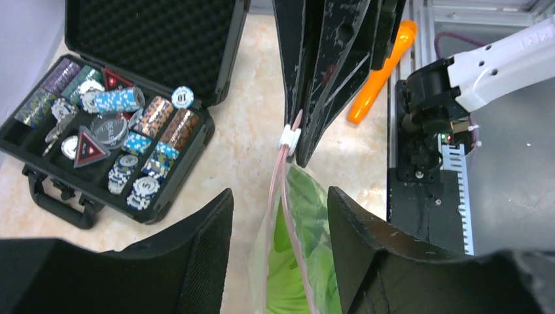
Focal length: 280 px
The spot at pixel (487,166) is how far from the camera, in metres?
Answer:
0.482
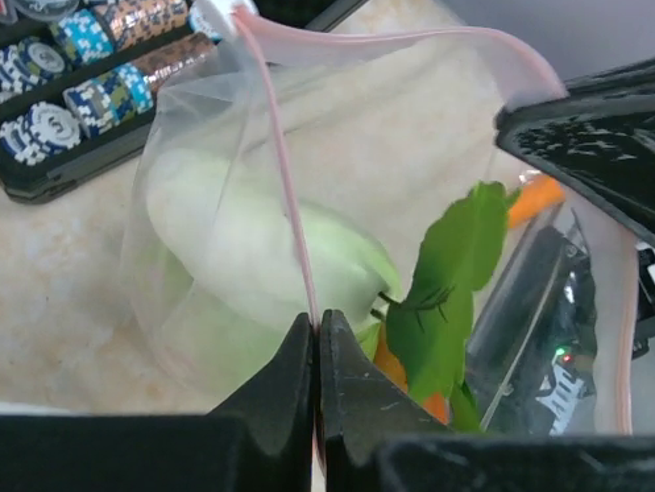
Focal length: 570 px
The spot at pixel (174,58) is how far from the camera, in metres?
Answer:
0.445
